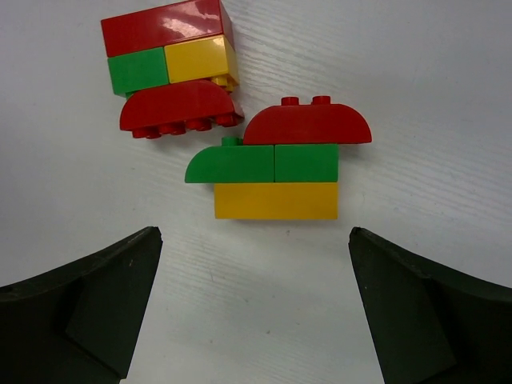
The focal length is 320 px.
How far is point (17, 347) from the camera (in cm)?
6.2
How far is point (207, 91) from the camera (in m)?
0.158
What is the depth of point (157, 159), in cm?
19.9
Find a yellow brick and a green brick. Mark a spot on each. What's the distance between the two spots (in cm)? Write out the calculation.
Yellow brick: pixel (238, 200), depth ≈ 16.4 cm
Green brick: pixel (301, 163), depth ≈ 15.7 cm
Offset across the image ≈ 3.6 cm
Depth offset = 16.4 − 15.7 = 0.7 cm
Total distance = √(offset across the image² + depth offset²) = √(3.6² + 0.7²) = 3.7 cm
